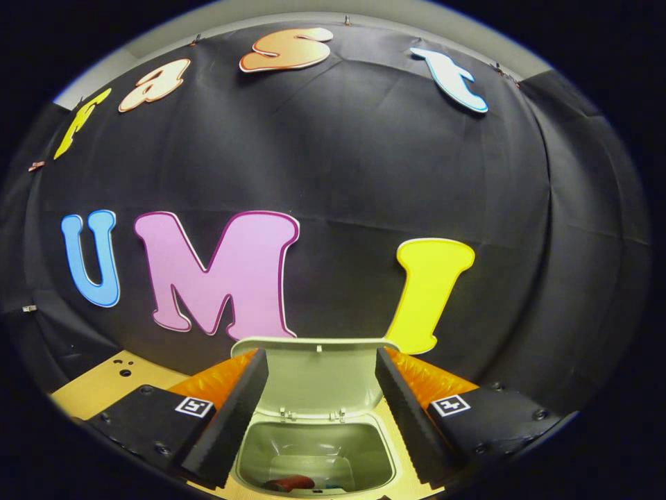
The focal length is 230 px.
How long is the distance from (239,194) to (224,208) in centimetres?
3.7

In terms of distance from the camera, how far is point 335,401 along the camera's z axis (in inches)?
8.85

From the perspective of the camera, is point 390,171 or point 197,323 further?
point 197,323

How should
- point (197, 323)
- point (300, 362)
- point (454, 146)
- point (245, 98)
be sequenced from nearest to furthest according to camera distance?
point (300, 362) → point (245, 98) → point (454, 146) → point (197, 323)

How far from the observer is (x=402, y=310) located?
1.276ft

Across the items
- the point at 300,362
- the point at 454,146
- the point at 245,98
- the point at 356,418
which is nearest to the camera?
the point at 300,362

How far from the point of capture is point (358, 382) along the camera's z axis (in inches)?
8.60

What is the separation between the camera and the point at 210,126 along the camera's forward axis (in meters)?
0.298

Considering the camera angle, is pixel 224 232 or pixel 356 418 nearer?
pixel 356 418

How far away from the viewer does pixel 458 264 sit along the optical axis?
0.367m

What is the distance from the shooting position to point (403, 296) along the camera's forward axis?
38.1 centimetres

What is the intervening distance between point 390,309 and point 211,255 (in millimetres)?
343

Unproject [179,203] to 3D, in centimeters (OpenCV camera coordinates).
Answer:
(-27.4, -9.9, 32.3)

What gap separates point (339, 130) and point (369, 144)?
0.056 m

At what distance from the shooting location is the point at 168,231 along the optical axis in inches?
13.02

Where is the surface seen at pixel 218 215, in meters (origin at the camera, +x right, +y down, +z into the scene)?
(-0.192, -0.067, 0.335)

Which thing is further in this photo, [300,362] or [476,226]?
[476,226]

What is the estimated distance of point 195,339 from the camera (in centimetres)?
40.6

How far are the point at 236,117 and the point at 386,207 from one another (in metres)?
0.318

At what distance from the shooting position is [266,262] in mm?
358

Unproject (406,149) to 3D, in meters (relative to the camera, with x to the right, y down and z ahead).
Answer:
(0.125, -0.192, 0.327)

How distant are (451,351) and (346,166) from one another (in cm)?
52.4

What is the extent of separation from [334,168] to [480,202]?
285 millimetres
